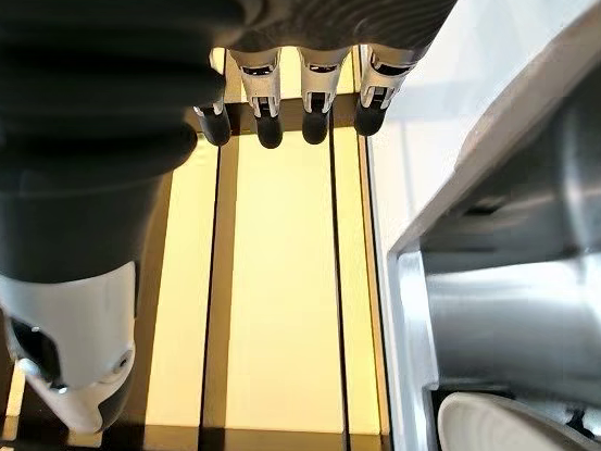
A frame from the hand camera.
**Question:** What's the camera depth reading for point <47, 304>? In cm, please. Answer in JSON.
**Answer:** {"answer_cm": 6}

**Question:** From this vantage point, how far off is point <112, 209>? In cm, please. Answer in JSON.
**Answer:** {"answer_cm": 6}

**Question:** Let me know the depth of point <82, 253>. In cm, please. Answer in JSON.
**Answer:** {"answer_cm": 6}

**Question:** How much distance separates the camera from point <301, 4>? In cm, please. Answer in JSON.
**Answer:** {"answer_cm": 8}

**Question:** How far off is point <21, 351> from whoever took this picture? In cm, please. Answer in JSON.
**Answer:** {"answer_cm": 7}

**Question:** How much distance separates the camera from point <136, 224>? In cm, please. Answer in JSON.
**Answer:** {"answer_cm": 7}

